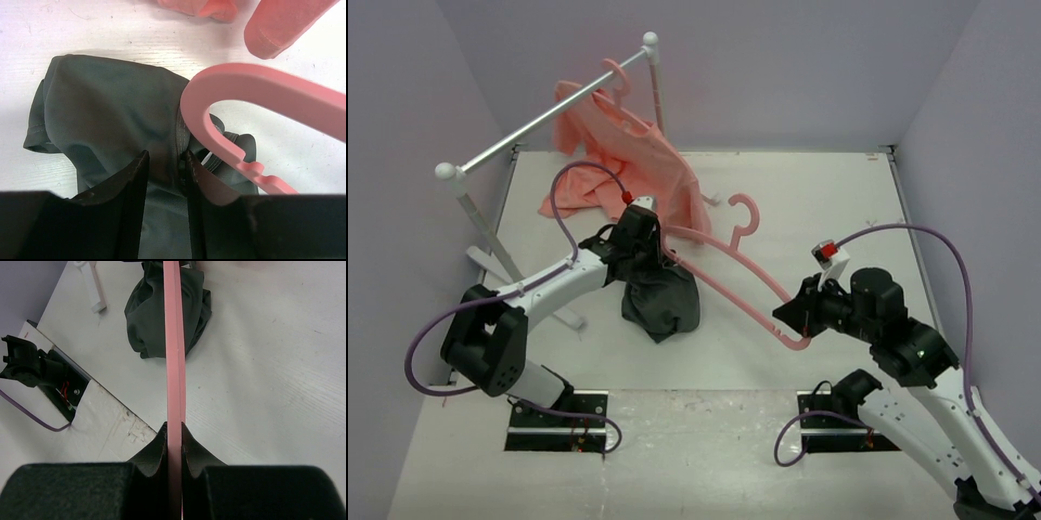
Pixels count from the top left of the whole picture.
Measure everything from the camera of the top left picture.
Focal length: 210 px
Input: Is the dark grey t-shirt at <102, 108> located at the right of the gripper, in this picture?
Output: no
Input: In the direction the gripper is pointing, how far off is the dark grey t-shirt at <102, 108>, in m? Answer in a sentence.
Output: The remaining forward travel before the fingers are even with the dark grey t-shirt at <102, 108> is 0.045 m.
